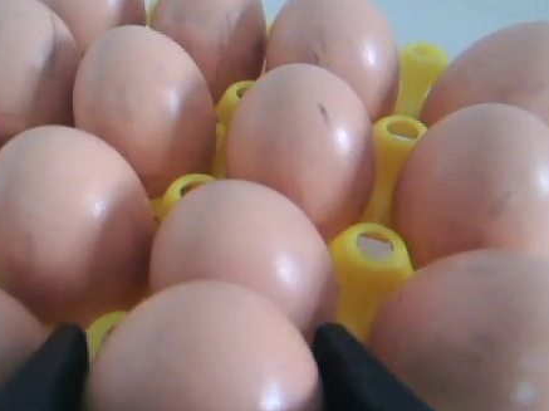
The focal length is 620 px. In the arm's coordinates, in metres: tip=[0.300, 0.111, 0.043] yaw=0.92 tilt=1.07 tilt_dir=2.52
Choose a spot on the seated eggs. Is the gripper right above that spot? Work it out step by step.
Seated eggs: at (236, 244)
Spot straight below the gripper: (201, 369)
Error right in the image ≈ 0.007 m
Error up in the image ≈ 0.018 m
Image right, in the arm's axes = (cos(yaw), sin(yaw)) = (cos(0.92), sin(0.92)) = (0.606, 0.796)
Image up, in the arm's axes = (-sin(yaw), cos(yaw)) = (-0.796, 0.606)
Move = error right · image right + error up · image up = 0.007 · (0.606, 0.796) + 0.018 · (-0.796, 0.606) = (-0.010, 0.016) m
New position = tip + move = (0.300, 0.111) + (-0.010, 0.016) = (0.290, 0.127) m
Length of the move = √((-0.010)² + 0.016²) = 0.019 m
Lined up (within 0.02 m)? 0.019 < 0.02, so yes
